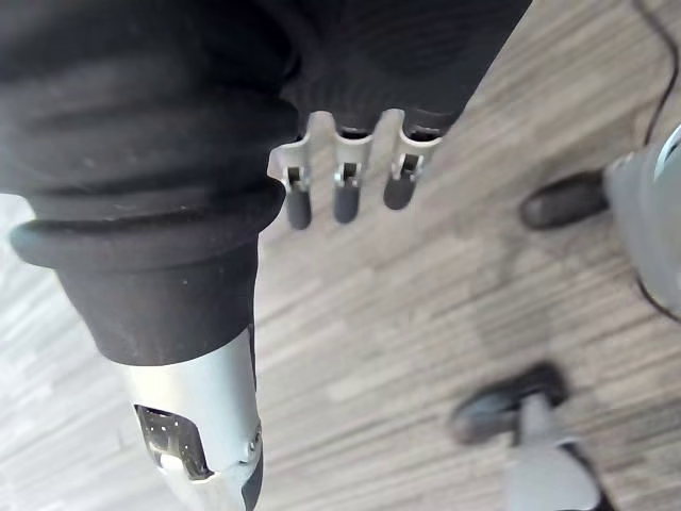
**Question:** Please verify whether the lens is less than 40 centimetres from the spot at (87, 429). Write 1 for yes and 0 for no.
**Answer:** 0

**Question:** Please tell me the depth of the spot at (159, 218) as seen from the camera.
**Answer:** ~6.1 centimetres

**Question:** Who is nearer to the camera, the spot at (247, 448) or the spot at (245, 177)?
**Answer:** the spot at (245, 177)

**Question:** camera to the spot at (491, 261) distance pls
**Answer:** ~51.8 centimetres

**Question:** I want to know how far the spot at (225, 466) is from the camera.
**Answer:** ~10.0 centimetres

